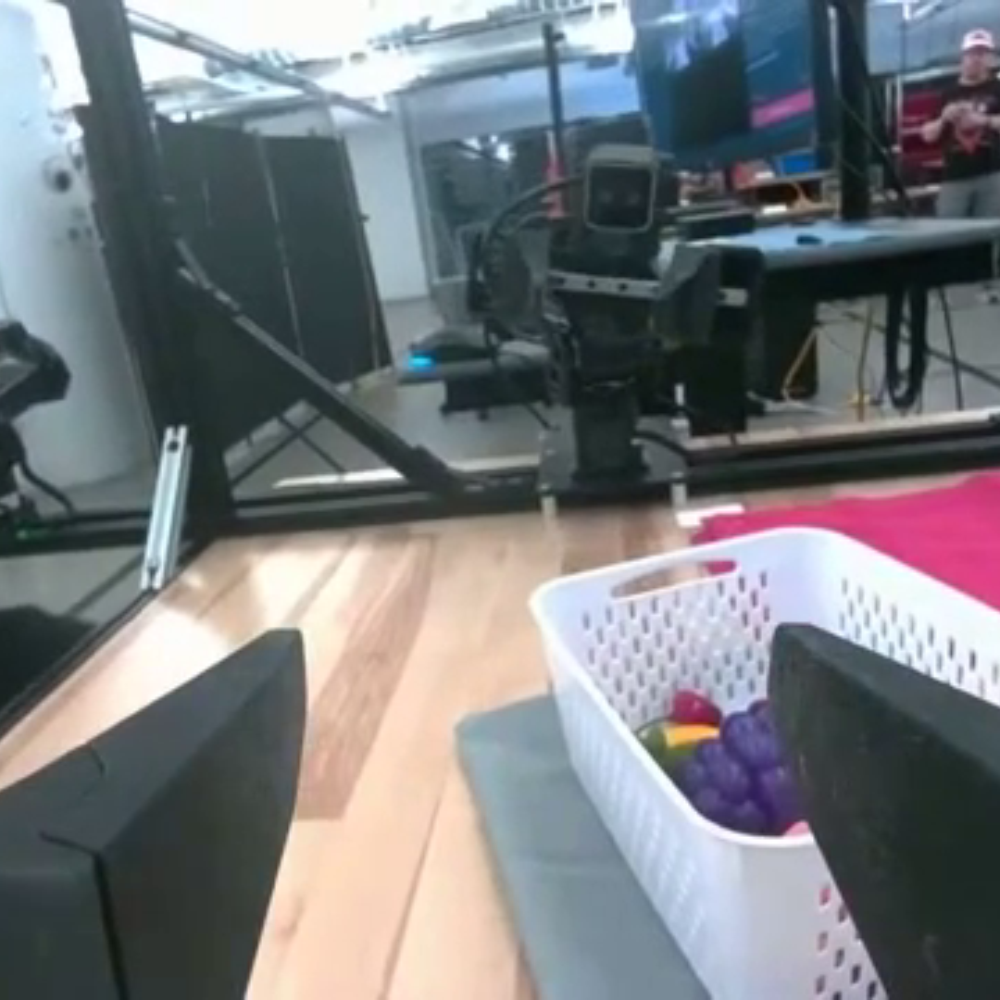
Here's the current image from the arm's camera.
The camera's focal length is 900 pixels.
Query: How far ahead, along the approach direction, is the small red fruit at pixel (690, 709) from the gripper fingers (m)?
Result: The small red fruit at pixel (690, 709): 0.247 metres.
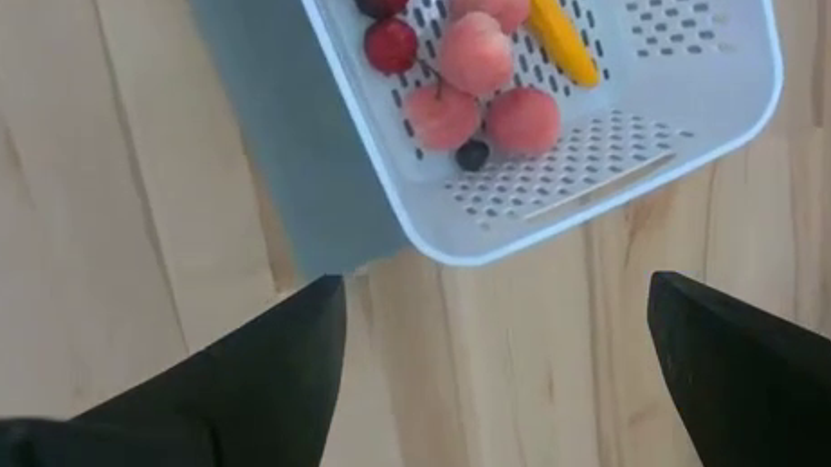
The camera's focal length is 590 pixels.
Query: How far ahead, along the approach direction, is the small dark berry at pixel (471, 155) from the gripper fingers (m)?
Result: The small dark berry at pixel (471, 155): 0.158 metres.
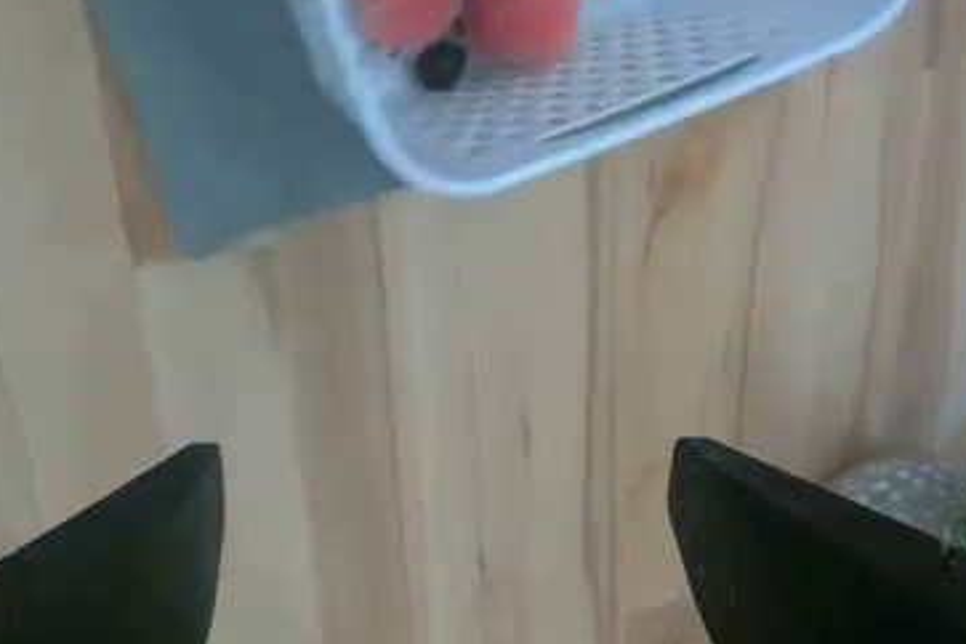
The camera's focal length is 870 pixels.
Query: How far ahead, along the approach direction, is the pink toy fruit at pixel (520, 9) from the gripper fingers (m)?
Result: The pink toy fruit at pixel (520, 9): 0.163 metres.
